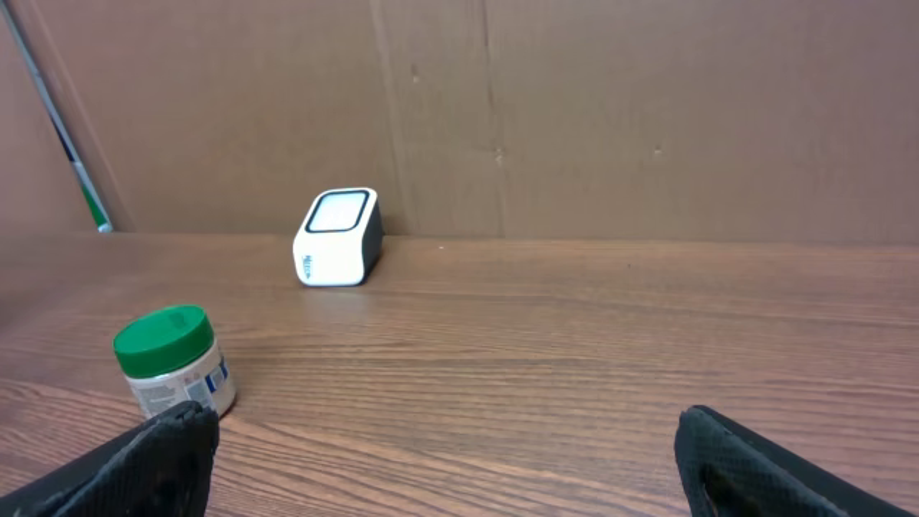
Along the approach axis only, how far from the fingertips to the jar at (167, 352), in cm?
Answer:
About 20.5 cm
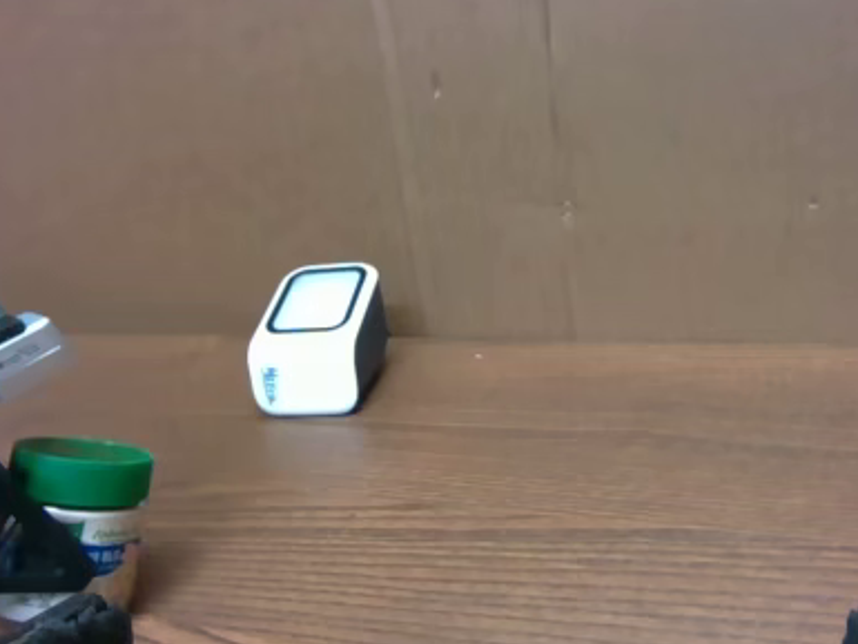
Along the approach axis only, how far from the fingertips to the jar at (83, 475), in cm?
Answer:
About 22.5 cm
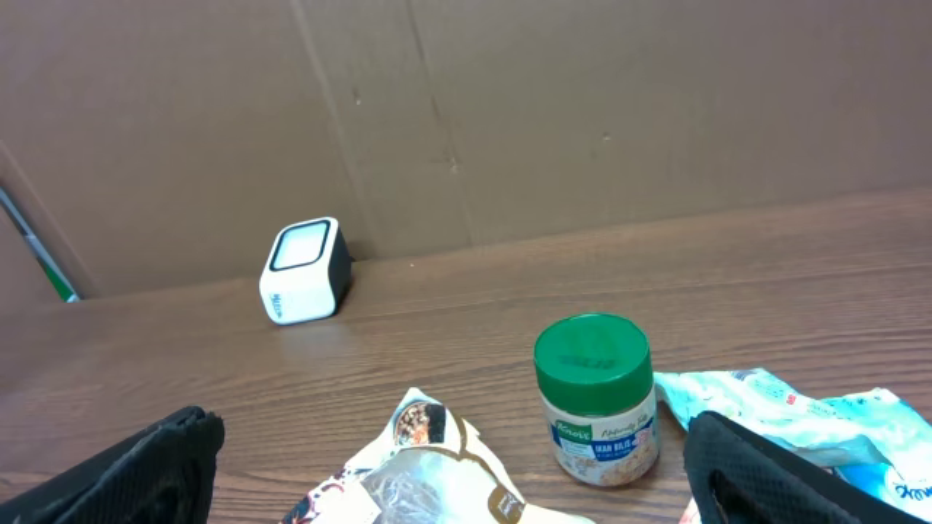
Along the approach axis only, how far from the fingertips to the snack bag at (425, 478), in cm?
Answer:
About 13.1 cm
